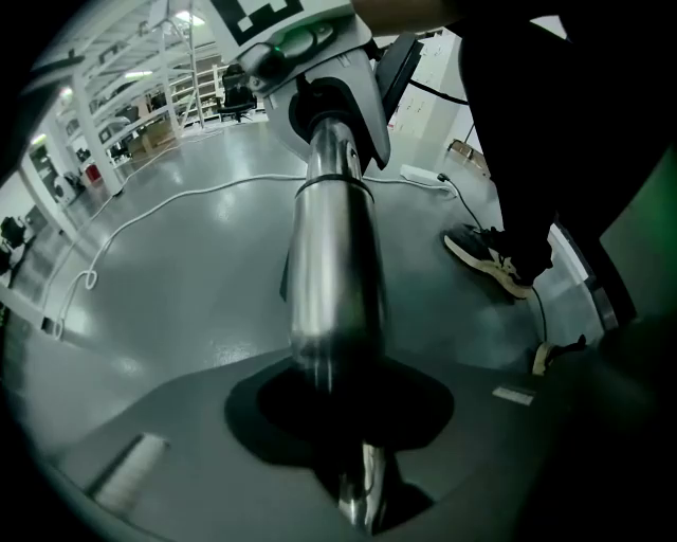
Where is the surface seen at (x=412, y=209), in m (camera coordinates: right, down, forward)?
(0.227, -0.175, 0.443)

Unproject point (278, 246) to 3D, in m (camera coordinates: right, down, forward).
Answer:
(-0.114, -0.040, 0.298)

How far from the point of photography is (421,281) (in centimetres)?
30.0

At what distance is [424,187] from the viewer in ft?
1.812

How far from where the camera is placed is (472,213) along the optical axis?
49.3 cm

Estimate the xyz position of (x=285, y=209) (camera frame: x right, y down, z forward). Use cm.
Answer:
(-12.6, -13.9, 36.2)

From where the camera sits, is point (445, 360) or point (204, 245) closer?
point (445, 360)

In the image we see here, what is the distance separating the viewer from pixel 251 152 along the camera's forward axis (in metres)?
0.558

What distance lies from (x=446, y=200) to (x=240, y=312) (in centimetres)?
73.8

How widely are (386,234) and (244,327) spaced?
0.338m

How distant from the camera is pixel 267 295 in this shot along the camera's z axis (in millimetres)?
241

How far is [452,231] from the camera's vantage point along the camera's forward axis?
352 mm

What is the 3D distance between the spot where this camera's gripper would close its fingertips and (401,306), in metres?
0.186

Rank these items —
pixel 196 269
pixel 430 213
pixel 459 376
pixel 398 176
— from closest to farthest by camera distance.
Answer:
pixel 459 376 → pixel 196 269 → pixel 430 213 → pixel 398 176

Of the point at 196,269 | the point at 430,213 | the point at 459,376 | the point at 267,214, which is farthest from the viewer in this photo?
the point at 430,213

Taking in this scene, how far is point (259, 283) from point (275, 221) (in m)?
0.153

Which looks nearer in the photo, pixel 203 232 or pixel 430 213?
pixel 203 232

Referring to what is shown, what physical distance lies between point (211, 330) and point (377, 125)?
0.318 m

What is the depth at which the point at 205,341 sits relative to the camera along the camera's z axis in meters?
0.185

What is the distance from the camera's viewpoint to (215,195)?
0.370 meters

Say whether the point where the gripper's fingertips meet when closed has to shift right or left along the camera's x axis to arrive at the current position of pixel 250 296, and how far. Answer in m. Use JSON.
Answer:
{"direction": "left", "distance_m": 0.148}

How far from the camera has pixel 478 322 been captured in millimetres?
259

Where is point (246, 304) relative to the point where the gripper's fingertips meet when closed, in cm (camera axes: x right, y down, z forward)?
(-15.0, 0.6, 11.8)

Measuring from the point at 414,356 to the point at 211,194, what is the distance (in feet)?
2.042

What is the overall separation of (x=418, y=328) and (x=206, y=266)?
1.303 feet

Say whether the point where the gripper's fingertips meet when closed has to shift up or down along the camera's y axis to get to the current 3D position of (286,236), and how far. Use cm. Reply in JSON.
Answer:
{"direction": "up", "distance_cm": 11.5}

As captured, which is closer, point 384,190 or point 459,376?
point 459,376
